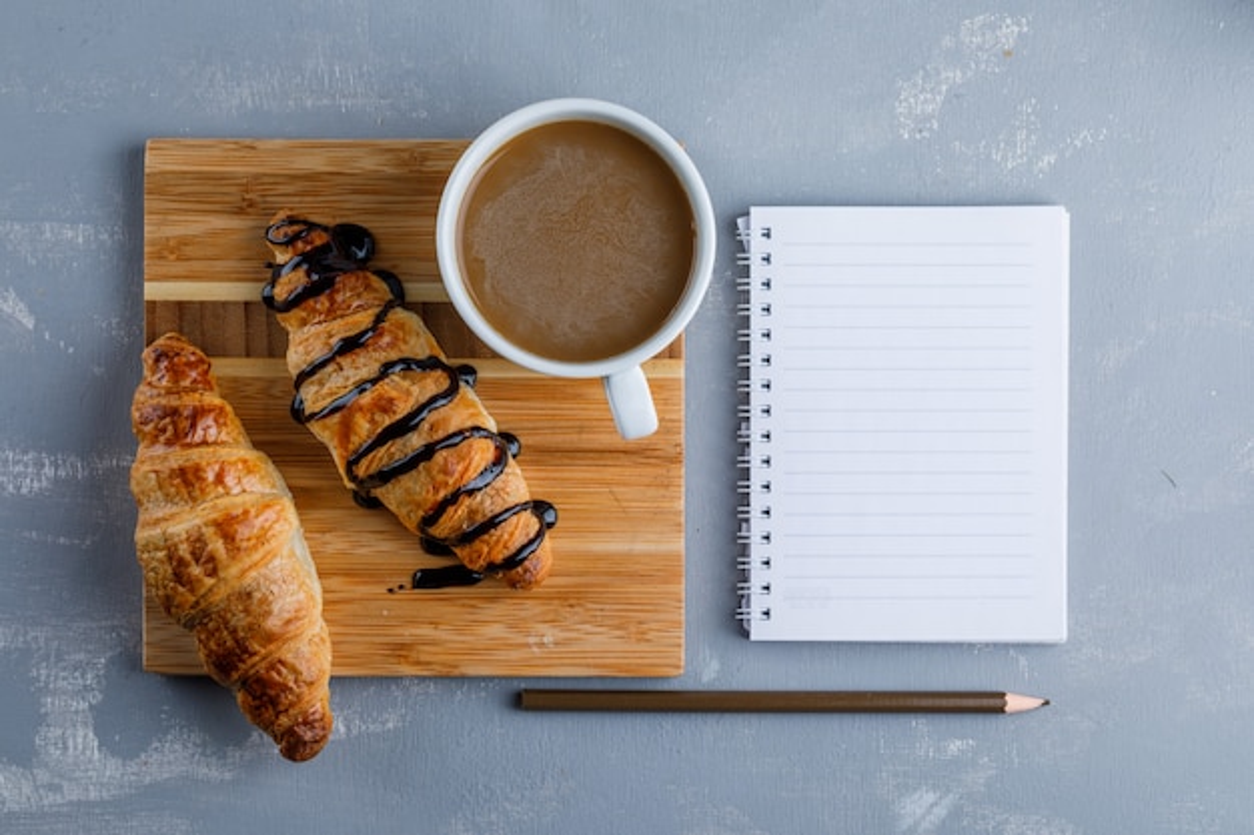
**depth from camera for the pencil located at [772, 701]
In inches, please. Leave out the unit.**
23

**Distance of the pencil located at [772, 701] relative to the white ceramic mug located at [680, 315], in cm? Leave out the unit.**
15

